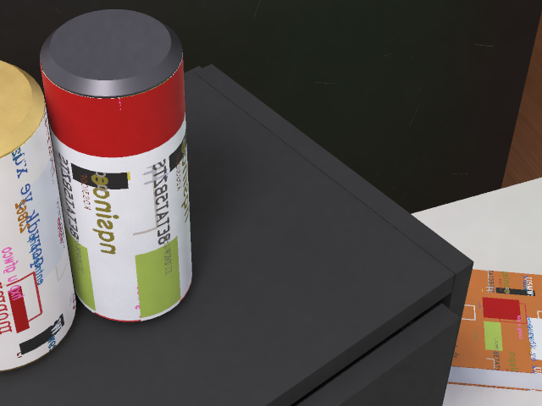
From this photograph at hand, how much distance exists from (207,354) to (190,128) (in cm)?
15.1

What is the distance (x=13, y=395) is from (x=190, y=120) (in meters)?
0.191

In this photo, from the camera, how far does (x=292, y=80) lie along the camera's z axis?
1.409m

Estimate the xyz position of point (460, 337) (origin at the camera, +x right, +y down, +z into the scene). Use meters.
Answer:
(0.177, 0.126, 1.029)

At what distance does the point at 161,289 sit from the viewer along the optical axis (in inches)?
18.55

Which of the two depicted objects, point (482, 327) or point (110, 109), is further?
point (482, 327)

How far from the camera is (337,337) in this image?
0.482 metres

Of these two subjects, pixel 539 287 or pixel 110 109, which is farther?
pixel 539 287

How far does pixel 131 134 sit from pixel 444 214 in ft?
2.681

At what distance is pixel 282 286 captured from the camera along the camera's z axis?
50.3 cm

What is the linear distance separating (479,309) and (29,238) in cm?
70.6

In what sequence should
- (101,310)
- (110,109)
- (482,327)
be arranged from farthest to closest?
(482,327)
(101,310)
(110,109)

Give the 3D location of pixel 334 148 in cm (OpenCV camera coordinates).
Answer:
(8.9, -7.6, 152.4)

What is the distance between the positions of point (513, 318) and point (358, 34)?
0.494 metres

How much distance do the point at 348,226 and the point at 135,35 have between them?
0.544 ft

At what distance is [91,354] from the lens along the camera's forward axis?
0.472 metres

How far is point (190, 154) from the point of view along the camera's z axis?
0.567 m

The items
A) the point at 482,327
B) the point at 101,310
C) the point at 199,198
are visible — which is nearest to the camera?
the point at 101,310

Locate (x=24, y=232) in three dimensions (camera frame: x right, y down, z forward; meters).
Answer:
(-0.093, 0.011, 0.416)

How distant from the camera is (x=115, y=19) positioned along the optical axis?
420 mm

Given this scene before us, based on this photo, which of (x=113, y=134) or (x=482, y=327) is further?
(x=482, y=327)

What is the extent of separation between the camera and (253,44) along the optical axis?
4.412 feet

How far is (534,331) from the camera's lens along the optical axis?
3.401 ft
